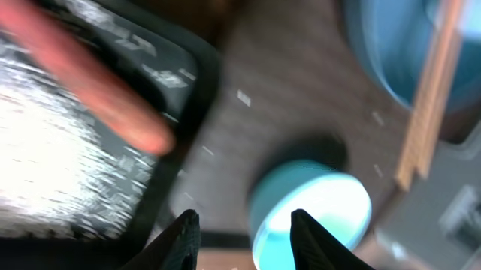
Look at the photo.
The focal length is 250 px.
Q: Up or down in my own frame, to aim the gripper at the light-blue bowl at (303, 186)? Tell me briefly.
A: It's down in the gripper's frame.
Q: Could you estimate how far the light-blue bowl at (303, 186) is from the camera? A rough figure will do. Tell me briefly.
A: About 8 in from the camera.
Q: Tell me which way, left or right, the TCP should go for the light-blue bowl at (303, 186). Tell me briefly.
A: I'm going with right.
